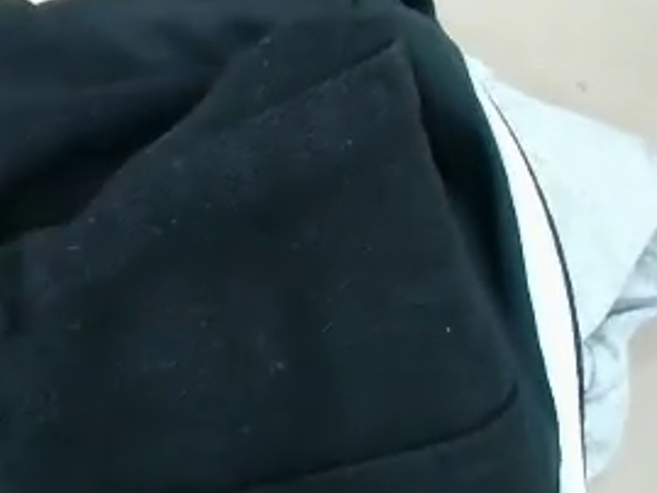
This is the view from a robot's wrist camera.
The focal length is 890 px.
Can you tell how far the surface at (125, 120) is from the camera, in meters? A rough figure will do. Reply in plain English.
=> The distance between the lens and the surface at (125, 120) is 0.18 meters.
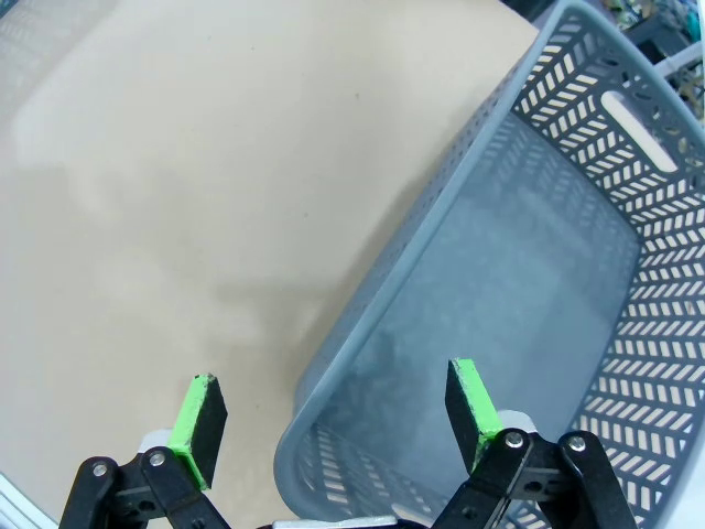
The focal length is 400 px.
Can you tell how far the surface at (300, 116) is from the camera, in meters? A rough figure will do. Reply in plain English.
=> The distance between the lens and the surface at (300, 116) is 0.26 meters.
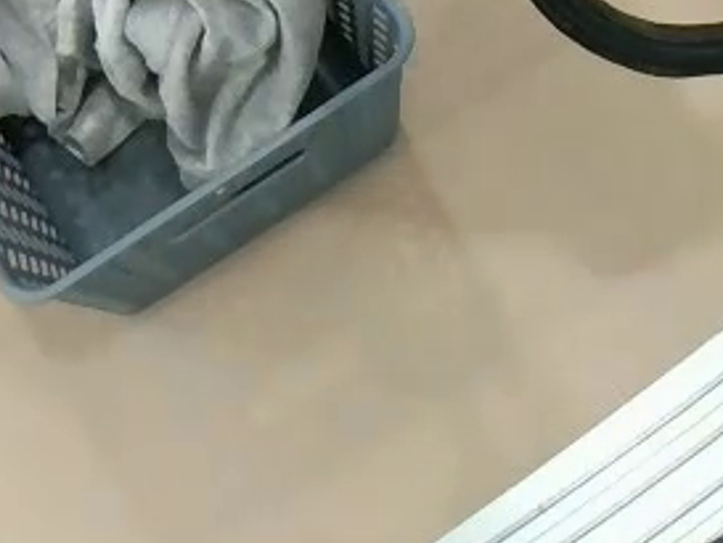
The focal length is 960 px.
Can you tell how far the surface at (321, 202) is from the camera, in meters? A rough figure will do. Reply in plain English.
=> The distance between the lens and the surface at (321, 202) is 0.54 meters.
